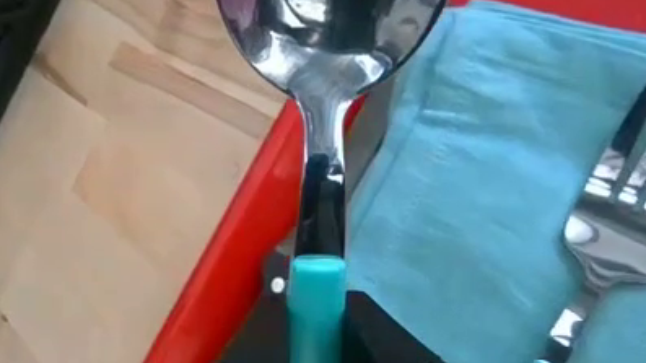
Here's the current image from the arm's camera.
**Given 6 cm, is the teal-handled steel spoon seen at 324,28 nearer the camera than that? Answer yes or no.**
No

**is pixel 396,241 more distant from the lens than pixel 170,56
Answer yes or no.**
No

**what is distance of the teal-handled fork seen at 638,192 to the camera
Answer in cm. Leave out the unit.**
15.3

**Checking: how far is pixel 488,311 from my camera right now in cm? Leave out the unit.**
16.0

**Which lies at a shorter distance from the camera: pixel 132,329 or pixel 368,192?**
pixel 368,192

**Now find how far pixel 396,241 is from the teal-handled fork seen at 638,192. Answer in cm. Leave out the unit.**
6.8

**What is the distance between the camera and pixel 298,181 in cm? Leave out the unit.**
20.7

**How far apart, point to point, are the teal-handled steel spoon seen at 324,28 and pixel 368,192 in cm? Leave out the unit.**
8.8

